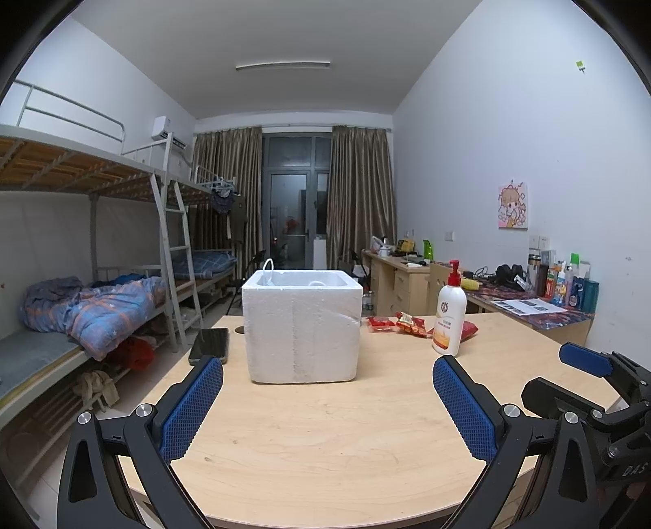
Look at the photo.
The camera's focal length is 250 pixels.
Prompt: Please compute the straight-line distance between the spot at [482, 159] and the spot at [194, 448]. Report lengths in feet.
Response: 7.3

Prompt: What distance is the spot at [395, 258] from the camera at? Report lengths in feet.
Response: 8.5

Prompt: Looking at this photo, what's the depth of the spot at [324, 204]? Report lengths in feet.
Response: 12.8

